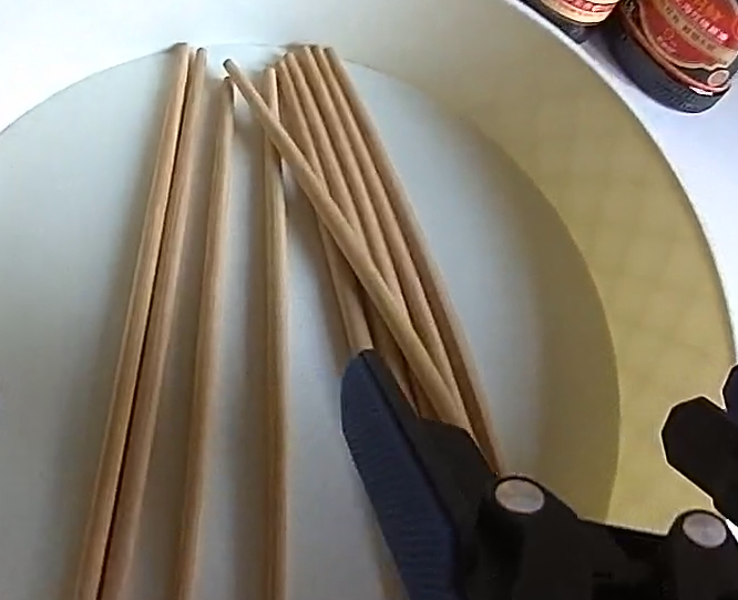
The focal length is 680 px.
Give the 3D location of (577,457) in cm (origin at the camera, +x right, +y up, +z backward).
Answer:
(8.0, -5.9, -24.0)

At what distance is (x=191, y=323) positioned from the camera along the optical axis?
20.9 centimetres

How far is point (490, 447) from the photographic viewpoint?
224 millimetres

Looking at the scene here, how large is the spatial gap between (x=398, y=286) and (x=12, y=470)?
0.450ft

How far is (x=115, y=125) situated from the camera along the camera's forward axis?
0.222m

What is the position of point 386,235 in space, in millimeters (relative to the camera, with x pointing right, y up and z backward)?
(6, 22, -239)

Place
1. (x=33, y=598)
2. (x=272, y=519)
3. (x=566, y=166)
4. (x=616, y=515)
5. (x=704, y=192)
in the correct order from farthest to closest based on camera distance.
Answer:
(x=704, y=192) > (x=566, y=166) > (x=616, y=515) > (x=272, y=519) > (x=33, y=598)

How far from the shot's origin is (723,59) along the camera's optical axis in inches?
12.95

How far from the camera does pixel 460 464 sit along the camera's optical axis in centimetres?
9.5

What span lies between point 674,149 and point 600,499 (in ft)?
0.710

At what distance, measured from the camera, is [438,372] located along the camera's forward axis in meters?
0.227

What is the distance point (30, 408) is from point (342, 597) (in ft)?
0.365

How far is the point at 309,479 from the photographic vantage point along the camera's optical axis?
205 mm

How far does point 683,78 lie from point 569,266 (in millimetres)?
168

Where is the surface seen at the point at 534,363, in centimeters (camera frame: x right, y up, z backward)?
(6.2, -2.4, -24.7)

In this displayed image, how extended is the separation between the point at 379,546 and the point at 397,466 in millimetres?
117

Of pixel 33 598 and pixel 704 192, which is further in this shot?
pixel 704 192

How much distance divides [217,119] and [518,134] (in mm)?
122

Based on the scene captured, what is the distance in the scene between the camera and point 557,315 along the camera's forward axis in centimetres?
25.8

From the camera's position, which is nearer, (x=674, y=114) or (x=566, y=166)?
(x=566, y=166)

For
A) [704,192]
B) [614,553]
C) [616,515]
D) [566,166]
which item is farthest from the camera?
[704,192]

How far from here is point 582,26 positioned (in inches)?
13.41

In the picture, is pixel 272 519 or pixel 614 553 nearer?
pixel 614 553
